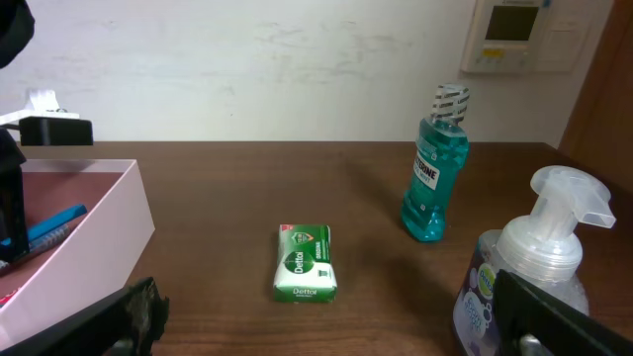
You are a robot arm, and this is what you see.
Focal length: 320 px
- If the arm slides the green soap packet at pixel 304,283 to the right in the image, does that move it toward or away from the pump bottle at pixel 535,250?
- Toward
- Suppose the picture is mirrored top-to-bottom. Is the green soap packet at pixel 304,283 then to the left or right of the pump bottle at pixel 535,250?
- Left
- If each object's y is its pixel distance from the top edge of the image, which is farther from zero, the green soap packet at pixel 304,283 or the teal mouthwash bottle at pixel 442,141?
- The green soap packet
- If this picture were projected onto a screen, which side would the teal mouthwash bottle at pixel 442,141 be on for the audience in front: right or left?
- Right
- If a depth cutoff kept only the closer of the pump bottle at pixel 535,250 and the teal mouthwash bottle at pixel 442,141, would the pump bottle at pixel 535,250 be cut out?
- No
